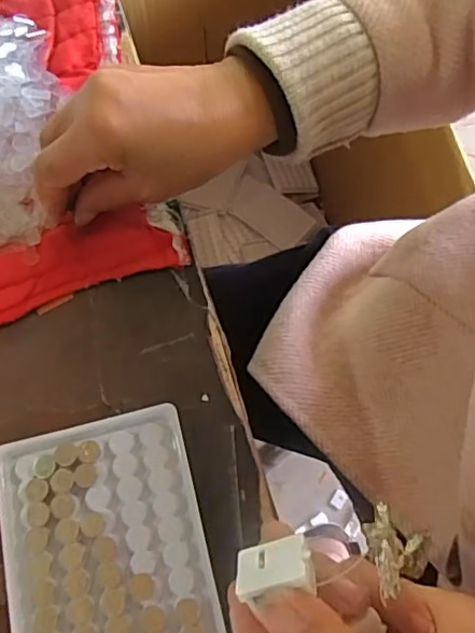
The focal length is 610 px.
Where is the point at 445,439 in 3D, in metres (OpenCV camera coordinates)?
(0.129, 0.075, 0.389)

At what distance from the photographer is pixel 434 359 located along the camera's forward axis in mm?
400

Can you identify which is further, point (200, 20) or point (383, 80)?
point (200, 20)

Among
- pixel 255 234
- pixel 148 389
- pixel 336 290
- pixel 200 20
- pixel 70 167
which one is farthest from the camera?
pixel 255 234

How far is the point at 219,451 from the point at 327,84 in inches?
7.68

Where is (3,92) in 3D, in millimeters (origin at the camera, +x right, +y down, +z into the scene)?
(-150, -145, 374)

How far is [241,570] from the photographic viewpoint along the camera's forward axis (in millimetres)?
226

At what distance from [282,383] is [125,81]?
0.732ft

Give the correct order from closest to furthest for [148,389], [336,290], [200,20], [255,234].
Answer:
[148,389] → [336,290] → [200,20] → [255,234]

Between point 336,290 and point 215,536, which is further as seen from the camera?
point 336,290

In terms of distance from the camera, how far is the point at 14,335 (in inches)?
13.27

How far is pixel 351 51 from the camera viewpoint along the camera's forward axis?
29.8 cm

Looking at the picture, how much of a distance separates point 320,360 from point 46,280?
0.196 metres

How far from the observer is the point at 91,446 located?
311mm

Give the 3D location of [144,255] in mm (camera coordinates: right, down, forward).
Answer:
(-54, -37, 348)

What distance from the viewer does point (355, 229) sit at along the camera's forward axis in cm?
48.5

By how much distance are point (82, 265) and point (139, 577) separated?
0.547 feet

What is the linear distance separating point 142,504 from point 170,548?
2.5cm

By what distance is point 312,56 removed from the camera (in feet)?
0.966

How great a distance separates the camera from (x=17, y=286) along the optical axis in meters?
0.339

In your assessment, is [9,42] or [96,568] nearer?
[96,568]

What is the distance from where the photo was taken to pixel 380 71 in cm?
30.9

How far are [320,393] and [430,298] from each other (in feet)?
0.316
